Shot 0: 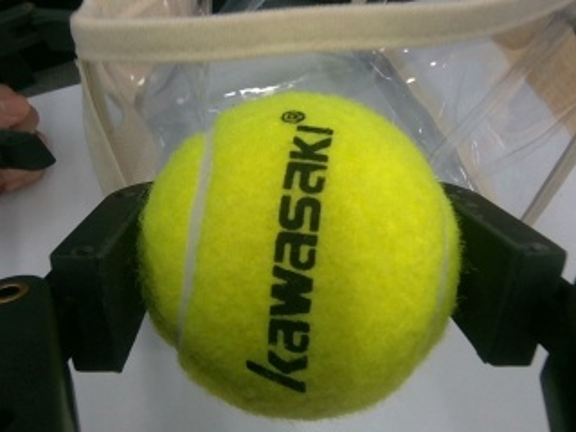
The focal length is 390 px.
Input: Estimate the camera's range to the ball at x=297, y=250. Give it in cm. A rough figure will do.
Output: 7 centimetres or so.
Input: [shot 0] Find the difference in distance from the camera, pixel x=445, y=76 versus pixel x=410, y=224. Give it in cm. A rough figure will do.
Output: 30 centimetres farther.
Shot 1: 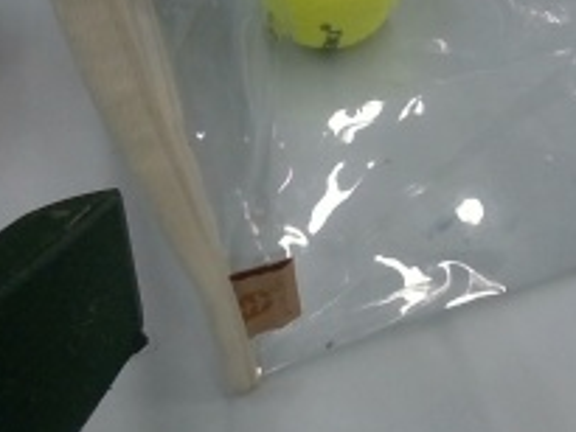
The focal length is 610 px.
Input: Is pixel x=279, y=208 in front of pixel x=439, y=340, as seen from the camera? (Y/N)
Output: N
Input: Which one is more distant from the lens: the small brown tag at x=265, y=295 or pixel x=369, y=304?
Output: The farther one is pixel x=369, y=304.
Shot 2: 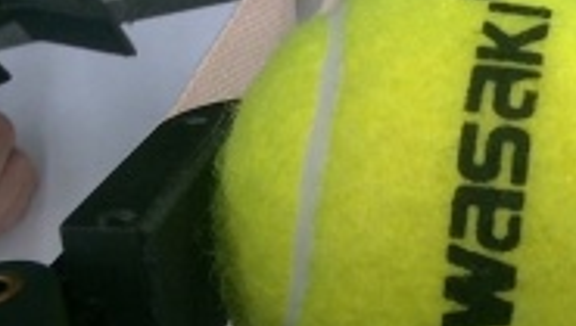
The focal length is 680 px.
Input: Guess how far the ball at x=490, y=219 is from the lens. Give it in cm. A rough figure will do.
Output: Somewhere near 6 centimetres.
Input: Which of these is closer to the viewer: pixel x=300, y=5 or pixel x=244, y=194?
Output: Pixel x=244, y=194 is in front.
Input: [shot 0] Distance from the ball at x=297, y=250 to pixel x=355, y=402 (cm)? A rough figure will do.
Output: Approximately 3 centimetres.
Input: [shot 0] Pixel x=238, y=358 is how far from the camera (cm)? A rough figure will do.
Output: Looks like 7 centimetres.
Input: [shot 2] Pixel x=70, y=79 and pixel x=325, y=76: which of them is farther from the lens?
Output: Pixel x=70, y=79.
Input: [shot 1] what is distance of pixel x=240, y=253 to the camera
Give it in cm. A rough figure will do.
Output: Depth: 23 centimetres.
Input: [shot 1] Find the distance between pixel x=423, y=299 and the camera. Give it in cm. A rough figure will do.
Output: Around 21 centimetres.
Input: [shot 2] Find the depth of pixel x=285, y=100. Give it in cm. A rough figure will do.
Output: It's 8 centimetres away.
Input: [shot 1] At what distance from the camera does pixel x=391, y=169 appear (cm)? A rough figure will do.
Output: It's roughly 24 centimetres from the lens.
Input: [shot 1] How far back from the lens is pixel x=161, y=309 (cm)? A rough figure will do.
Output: That's 23 centimetres.
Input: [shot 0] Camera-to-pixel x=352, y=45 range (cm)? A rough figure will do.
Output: Around 9 centimetres.
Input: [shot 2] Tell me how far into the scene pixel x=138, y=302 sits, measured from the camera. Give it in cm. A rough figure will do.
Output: 8 centimetres.
